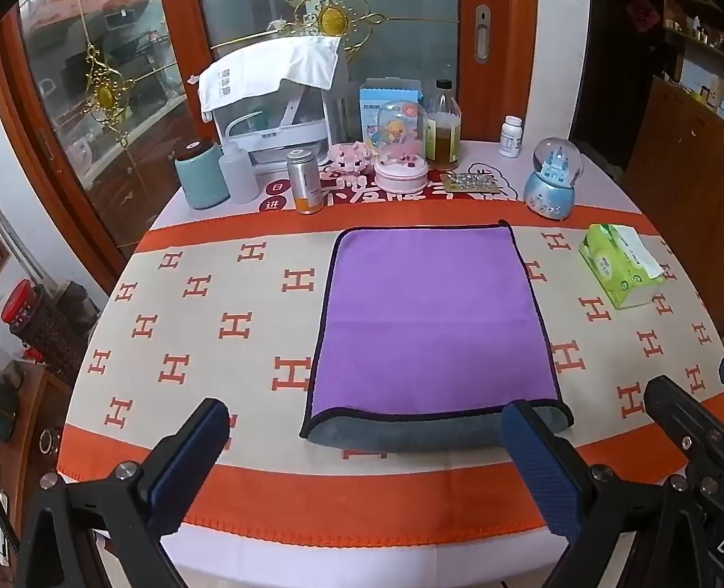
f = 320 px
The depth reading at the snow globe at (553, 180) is 48.7 cm.
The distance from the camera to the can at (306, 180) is 52.6 cm.
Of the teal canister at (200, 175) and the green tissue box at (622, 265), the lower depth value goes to the green tissue box.
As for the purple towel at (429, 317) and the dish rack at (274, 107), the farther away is the dish rack.
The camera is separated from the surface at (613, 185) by 63.2 cm.
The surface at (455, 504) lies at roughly 26.1 cm from the camera.
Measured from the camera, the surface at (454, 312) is 40.7 cm away.
